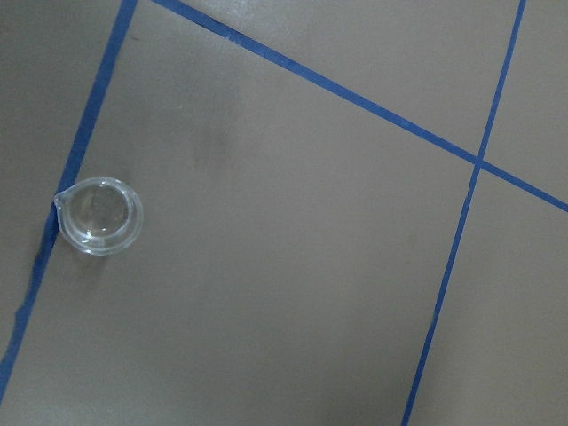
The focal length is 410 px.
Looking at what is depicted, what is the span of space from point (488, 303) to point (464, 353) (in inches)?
2.78

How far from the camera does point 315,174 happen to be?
1.292 ft

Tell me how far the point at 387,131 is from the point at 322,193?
0.099 metres

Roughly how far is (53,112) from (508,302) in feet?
1.811

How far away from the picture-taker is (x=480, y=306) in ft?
1.680

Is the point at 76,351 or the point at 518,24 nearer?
the point at 76,351

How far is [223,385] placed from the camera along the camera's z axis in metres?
0.371

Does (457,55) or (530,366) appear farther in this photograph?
(530,366)

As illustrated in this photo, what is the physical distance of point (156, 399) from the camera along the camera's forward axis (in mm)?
346

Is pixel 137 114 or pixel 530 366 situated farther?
pixel 530 366

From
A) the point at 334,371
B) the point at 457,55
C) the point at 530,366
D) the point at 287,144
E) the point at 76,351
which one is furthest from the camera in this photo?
the point at 530,366

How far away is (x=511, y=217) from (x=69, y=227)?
500mm

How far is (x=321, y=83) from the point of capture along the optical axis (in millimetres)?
388

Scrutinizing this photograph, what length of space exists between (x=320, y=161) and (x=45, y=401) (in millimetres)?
302

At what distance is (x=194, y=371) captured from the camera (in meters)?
0.358

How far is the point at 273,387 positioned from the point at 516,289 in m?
0.355

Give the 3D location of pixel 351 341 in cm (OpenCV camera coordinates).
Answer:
(6.9, 13.5, 42.9)

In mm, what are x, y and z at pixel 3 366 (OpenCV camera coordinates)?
(-204, 112, 295)

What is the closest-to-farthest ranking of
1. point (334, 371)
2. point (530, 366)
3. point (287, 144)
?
point (287, 144) → point (334, 371) → point (530, 366)

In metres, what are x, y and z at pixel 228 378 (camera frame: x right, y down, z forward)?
(-0.051, 0.152, 0.372)

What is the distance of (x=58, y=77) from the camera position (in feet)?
0.969

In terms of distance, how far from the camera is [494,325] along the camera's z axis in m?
0.527

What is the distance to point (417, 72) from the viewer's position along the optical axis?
1.433 ft
